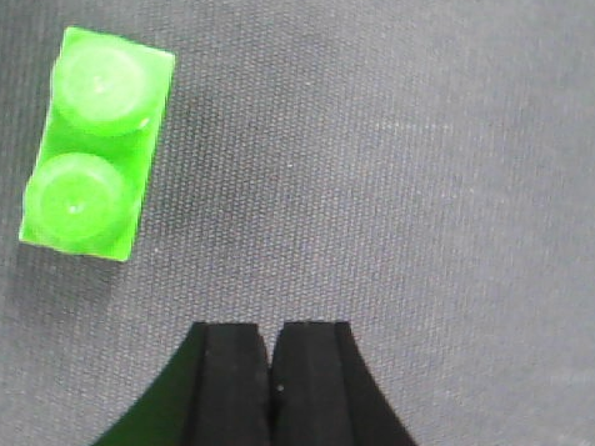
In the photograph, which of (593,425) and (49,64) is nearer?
(49,64)

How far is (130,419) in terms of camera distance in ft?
0.270

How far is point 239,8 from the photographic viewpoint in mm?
219

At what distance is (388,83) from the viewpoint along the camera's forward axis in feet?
0.760

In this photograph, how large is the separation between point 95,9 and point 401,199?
0.431ft

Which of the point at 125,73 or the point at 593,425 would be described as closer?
the point at 125,73

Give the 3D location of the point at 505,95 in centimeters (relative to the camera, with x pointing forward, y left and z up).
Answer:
(24.1, -8.0, 4.9)

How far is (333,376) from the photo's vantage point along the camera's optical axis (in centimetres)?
9.3

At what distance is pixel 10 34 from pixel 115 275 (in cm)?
9.1

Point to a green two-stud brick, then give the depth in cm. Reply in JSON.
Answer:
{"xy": [99, 160], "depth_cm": 16.9}

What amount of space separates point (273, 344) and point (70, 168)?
0.096m

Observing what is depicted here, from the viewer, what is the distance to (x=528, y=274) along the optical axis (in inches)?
9.89

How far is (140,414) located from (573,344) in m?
0.220

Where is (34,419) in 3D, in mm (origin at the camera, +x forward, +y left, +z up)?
(216, 92, -69)

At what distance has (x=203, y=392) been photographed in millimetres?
89

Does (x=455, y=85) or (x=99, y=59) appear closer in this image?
(x=99, y=59)

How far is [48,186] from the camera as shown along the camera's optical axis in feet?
0.529

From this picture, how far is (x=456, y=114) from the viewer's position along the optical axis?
23.8cm
